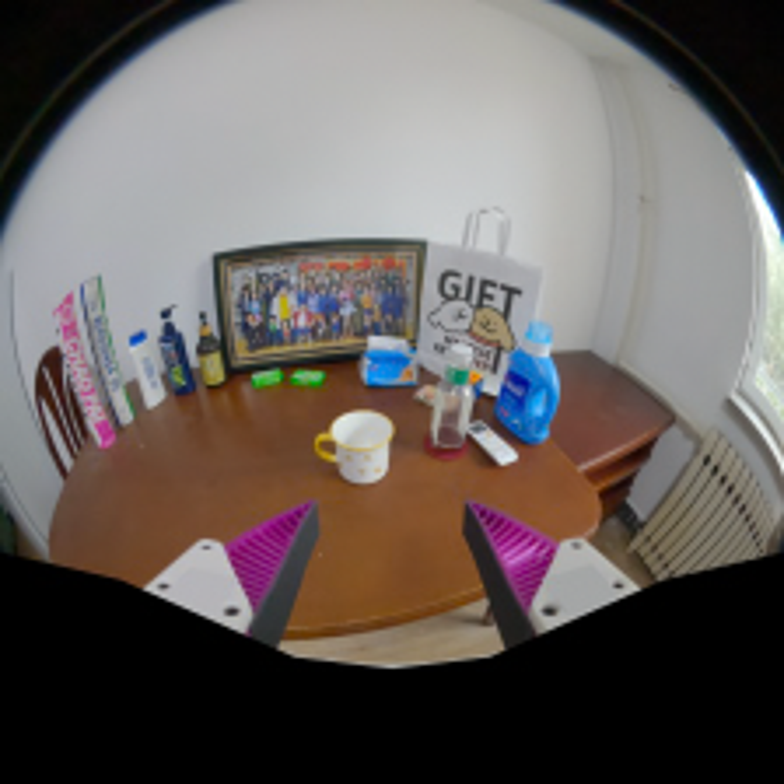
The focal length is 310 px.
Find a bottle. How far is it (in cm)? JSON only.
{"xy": [530, 397], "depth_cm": 57.0}
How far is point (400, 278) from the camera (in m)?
0.835
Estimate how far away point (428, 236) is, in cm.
85.2
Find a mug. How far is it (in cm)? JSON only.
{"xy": [362, 460], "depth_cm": 46.9}
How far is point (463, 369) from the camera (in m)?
0.490
